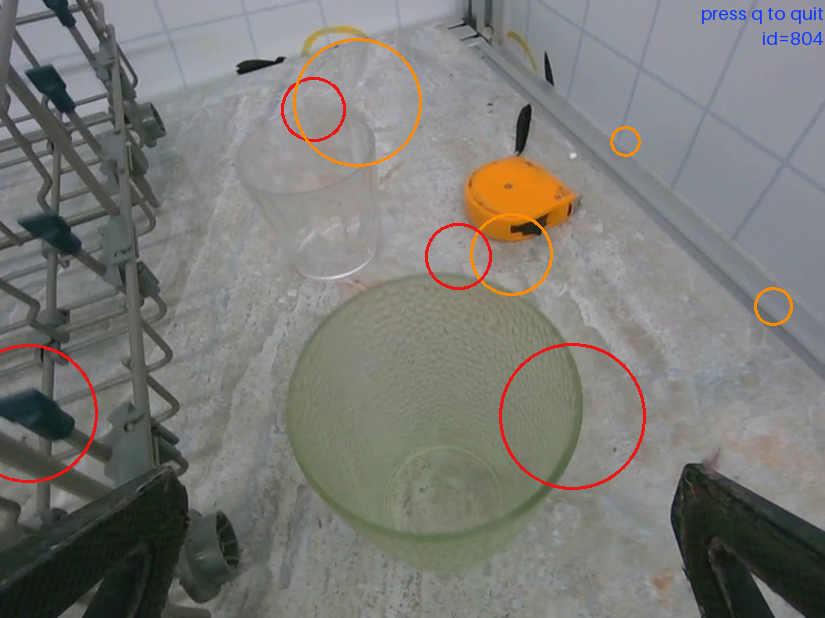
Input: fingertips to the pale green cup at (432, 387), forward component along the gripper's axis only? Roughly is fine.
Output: about 0.10 m
